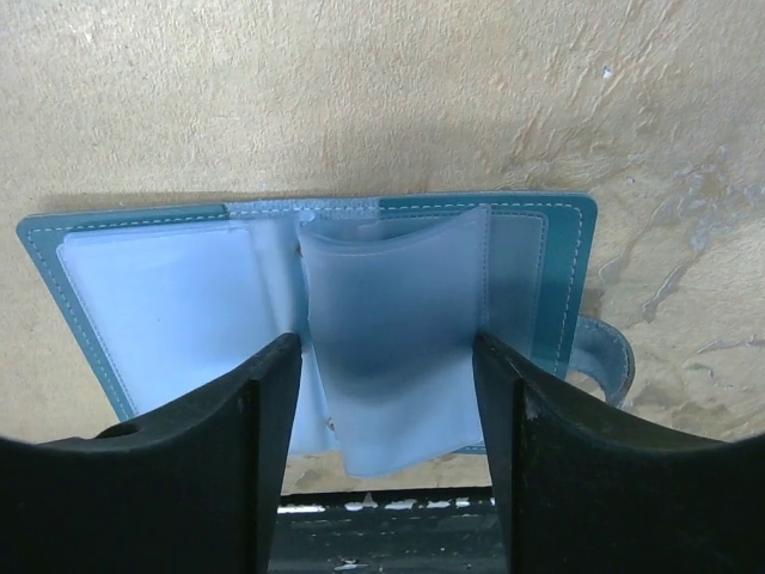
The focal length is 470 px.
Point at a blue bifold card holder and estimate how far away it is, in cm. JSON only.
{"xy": [171, 293], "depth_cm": 14.2}
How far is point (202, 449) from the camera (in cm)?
7.4
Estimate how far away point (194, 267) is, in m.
0.138
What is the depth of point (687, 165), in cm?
12.3
